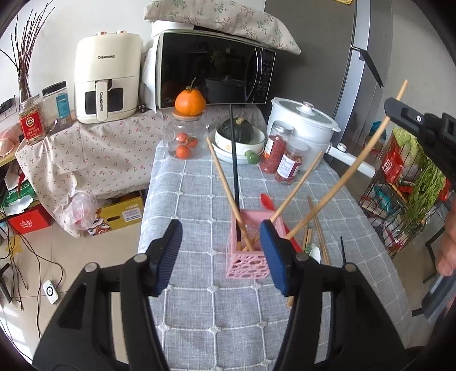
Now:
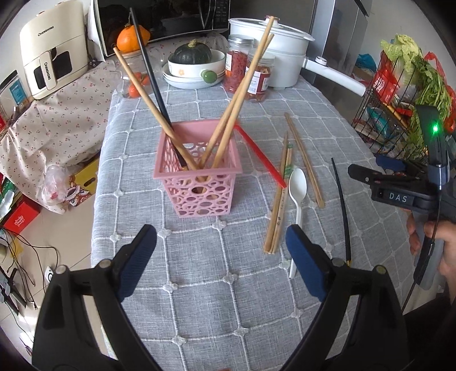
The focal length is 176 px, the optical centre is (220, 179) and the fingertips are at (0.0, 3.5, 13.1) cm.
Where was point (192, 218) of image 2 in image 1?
[236, 279]
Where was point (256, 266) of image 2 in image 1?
[280, 316]
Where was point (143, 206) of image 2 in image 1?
[194, 265]
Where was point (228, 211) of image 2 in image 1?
[265, 277]
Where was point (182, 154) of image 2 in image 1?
[243, 234]
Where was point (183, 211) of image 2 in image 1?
[232, 274]
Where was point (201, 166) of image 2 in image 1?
[253, 243]
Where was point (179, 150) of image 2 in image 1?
[242, 231]
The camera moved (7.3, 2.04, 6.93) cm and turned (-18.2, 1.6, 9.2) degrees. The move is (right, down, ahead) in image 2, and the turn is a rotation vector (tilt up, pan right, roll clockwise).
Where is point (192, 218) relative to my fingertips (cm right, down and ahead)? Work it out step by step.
Match in image 1: (236, 279)
Lens distortion: too large to triangulate
Estimated depth ≈ 22.1 cm
Right of the camera = (x − centre x) × depth / focal length = (192 − 220) × 22.1 / 176 = -3.5 cm
Down from the camera = (y − centre y) × depth / focal length = (218 − 179) × 22.1 / 176 = 4.9 cm
Offset = (right, down, depth) − fingertips = (-3.5, 4.9, 22.1) − (0.0, 3.5, 13.1) = (-3.5, 1.4, 9.0) cm
Would the fingertips close on that exact spot? no
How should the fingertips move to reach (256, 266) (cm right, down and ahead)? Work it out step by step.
Match in image 1: (280, 316)
Lens distortion: too large to triangulate
Estimated depth ≈ 18.8 cm
Right of the camera ≈ 4.3 cm
Down from the camera ≈ 10.3 cm
Offset = (right, down, depth) − fingertips = (4.3, 10.3, 18.8) − (0.0, 3.5, 13.1) = (4.3, 6.8, 5.7) cm
Would the fingertips close on that exact spot? no
